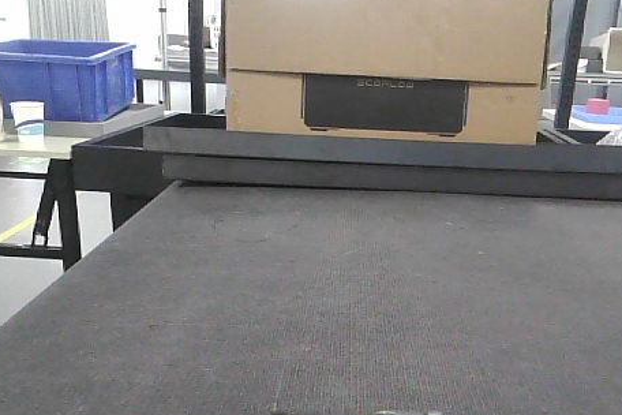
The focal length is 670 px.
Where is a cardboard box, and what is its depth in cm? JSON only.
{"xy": [386, 58], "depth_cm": 98.7}
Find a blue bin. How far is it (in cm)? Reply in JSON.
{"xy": [52, 79], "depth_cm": 165.6}
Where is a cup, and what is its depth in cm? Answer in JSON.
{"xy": [29, 122], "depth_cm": 156.5}
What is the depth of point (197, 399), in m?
0.44
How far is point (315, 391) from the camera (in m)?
0.45
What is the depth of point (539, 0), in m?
0.96
